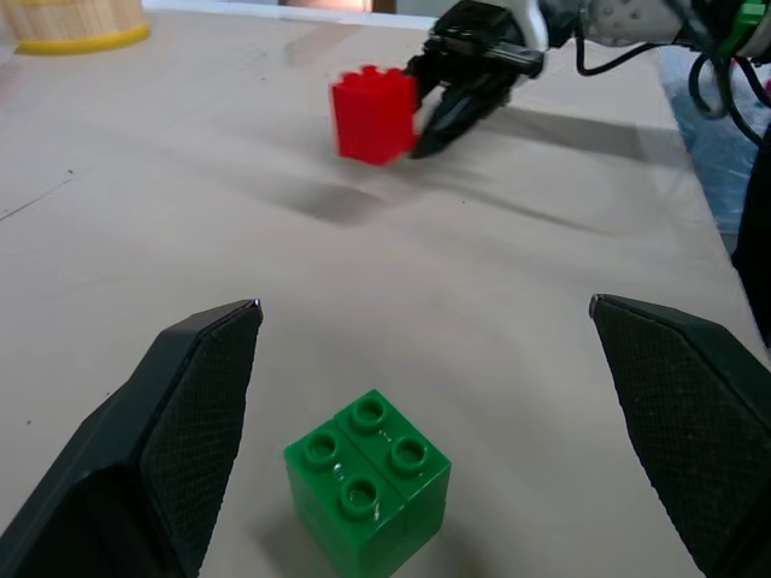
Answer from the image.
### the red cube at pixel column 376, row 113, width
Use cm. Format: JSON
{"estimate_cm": 4.4}

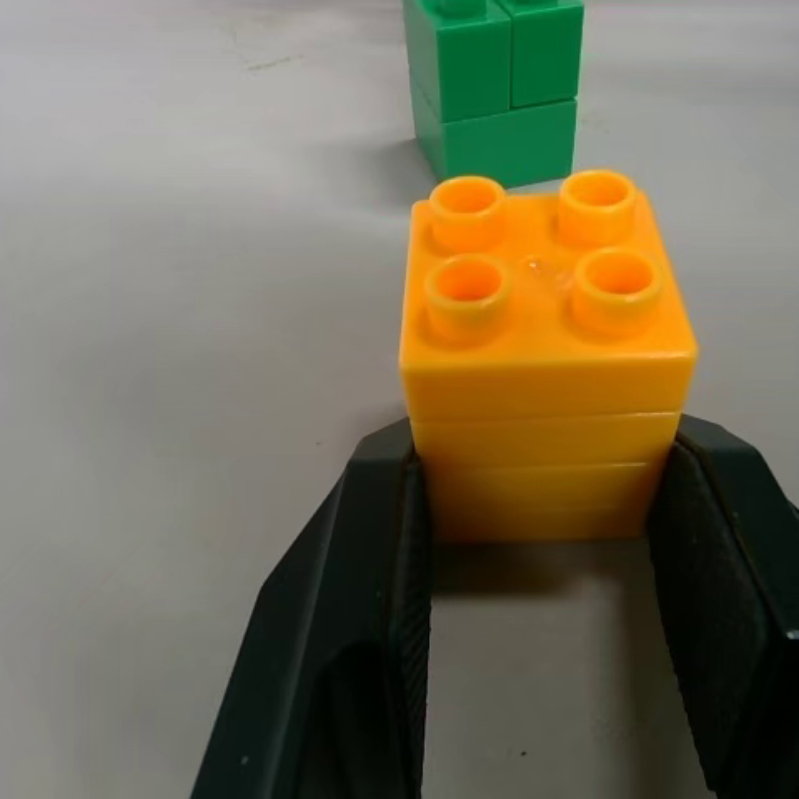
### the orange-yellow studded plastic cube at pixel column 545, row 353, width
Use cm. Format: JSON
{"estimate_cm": 3.3}

